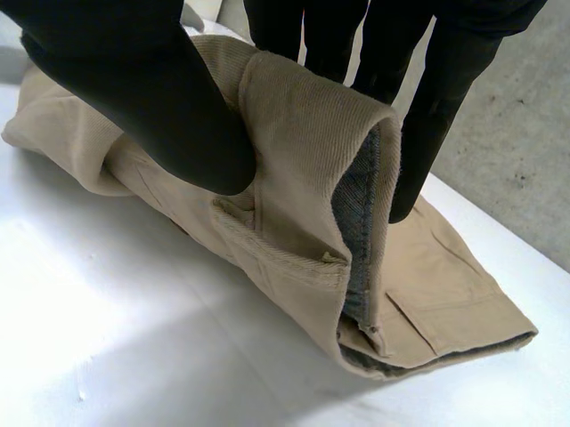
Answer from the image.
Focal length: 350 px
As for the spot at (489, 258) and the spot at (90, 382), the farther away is the spot at (489, 258).
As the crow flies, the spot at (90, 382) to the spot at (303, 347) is 4.6 inches.
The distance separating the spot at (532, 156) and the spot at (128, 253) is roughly 23.3 inches.
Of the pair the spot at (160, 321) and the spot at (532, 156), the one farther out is the spot at (532, 156).
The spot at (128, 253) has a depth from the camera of 8.8 inches.
